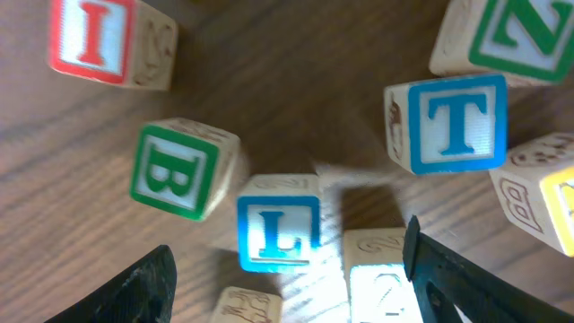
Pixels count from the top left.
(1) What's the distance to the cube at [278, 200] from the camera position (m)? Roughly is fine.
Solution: 0.10 meters.
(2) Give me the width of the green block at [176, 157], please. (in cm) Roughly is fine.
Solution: 3 centimeters.
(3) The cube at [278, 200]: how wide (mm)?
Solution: 29 millimeters.
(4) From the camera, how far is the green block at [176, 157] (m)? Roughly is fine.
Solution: 0.10 meters.
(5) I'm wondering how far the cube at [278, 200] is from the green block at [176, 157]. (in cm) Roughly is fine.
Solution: 4 centimeters.
